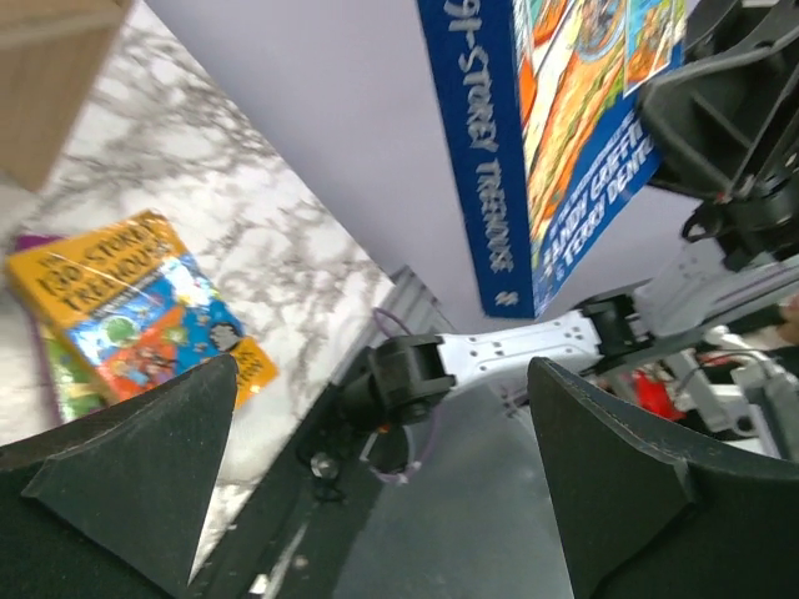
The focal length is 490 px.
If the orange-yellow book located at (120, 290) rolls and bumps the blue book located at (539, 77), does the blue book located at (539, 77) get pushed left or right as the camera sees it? right
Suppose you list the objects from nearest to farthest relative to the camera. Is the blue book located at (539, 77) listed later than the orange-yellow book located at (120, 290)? no
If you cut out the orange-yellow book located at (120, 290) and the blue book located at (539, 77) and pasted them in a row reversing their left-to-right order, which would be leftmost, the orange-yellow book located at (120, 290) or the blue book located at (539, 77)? the blue book
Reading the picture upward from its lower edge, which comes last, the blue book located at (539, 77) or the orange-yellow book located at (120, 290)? the blue book
